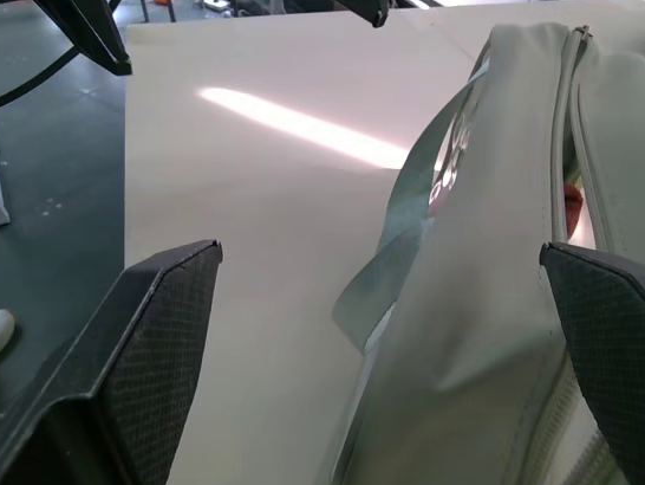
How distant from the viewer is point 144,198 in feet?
1.099

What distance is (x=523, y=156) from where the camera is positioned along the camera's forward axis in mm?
135

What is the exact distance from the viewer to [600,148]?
13.8 centimetres

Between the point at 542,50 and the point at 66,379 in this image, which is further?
the point at 542,50

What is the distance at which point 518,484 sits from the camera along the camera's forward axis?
101mm

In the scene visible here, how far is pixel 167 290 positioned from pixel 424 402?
0.065 meters

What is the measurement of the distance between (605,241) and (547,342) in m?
0.035

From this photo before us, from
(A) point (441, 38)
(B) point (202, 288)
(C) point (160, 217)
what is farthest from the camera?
(A) point (441, 38)

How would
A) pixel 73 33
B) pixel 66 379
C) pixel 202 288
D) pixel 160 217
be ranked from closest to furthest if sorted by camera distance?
pixel 66 379, pixel 202 288, pixel 73 33, pixel 160 217

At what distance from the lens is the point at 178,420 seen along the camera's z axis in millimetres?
77

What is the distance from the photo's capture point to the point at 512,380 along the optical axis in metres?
0.100

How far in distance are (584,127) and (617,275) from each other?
0.088 m

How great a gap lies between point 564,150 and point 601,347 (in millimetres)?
83

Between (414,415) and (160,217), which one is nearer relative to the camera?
(414,415)

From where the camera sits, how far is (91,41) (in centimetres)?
12.7

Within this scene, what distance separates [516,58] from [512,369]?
12.7 cm

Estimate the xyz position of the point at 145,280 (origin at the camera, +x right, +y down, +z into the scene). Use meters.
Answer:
(-0.027, 0.006, 0.073)

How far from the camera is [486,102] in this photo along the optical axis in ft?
0.519

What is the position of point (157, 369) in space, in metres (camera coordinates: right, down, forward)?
(-0.024, 0.019, 0.070)

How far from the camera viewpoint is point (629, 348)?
71mm

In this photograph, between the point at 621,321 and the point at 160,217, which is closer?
the point at 621,321

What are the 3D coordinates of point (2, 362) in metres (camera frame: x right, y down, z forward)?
(-0.667, 0.250, 0.991)

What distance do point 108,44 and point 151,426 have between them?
10.5 centimetres
